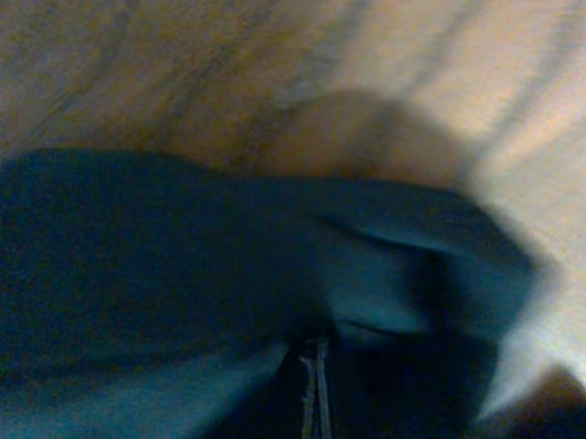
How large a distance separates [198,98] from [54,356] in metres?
0.072

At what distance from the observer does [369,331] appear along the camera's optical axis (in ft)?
0.348

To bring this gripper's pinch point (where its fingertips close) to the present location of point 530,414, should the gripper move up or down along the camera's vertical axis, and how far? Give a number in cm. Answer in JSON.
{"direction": "down", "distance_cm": 3.2}

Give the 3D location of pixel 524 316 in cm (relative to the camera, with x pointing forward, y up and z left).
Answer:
(11.2, -2.9, -6.8)

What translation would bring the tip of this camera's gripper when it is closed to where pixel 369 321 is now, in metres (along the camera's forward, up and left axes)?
(0.010, 0.007, -0.015)

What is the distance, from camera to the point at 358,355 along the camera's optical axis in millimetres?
108

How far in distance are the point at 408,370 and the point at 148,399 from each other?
7.3 cm

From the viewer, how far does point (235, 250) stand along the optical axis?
9.3 centimetres

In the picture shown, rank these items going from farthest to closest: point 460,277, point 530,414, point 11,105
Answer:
point 530,414 → point 460,277 → point 11,105

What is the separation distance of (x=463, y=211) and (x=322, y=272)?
1.50 inches

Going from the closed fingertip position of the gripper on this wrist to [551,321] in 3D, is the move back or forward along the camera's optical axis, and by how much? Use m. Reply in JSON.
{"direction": "forward", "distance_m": 0.020}

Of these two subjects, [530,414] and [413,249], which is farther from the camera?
[530,414]

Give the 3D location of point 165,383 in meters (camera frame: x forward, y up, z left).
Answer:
(0.106, -0.043, 0.033)

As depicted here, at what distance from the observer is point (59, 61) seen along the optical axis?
3.04 inches

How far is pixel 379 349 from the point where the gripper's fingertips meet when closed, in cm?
2.3

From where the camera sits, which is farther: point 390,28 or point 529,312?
point 529,312

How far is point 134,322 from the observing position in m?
0.098

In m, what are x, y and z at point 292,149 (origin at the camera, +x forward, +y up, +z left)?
(0.088, 0.016, 0.000)

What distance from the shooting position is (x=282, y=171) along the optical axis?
0.293 feet

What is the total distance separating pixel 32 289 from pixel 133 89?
0.051m

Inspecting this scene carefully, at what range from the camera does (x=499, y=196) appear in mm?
97

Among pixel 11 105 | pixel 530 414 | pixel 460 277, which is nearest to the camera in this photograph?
pixel 11 105

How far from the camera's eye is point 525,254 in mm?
104

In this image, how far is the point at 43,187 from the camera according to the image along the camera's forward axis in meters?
0.085

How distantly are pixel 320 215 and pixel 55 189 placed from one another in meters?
0.056

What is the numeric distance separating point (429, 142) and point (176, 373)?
86 mm
